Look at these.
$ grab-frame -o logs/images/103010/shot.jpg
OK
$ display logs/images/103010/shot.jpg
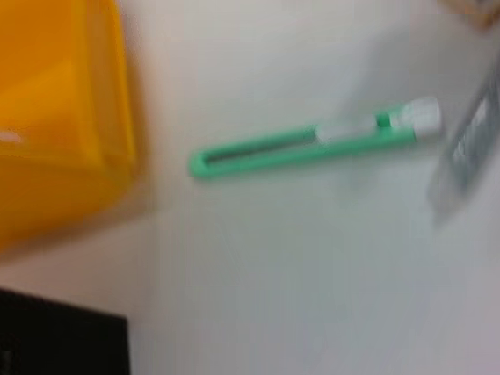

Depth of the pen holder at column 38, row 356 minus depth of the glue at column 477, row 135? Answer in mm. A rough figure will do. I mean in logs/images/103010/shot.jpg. -32
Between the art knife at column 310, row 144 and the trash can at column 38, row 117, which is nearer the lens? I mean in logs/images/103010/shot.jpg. art knife
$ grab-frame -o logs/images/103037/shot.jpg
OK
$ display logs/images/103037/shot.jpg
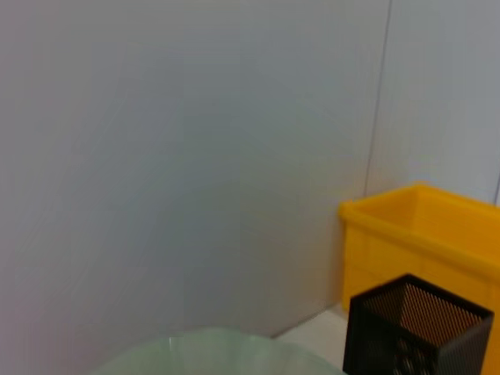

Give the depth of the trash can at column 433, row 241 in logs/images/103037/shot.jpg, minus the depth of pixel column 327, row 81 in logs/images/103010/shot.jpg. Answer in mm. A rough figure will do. 201
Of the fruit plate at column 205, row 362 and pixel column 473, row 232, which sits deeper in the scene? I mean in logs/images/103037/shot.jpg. pixel column 473, row 232
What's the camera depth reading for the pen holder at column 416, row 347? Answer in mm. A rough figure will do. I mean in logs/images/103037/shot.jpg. 352
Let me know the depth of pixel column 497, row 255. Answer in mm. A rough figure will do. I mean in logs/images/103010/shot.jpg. 221
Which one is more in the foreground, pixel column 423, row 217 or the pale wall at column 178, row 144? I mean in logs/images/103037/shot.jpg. pale wall at column 178, row 144
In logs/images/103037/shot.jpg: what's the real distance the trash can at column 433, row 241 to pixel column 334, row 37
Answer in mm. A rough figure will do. 201
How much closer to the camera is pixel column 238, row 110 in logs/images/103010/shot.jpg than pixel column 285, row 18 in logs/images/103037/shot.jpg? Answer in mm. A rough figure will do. 141
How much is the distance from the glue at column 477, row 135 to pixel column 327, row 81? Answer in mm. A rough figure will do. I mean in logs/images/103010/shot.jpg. 78
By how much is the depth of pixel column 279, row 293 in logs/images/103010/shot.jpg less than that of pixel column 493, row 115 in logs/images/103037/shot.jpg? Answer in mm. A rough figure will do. 564
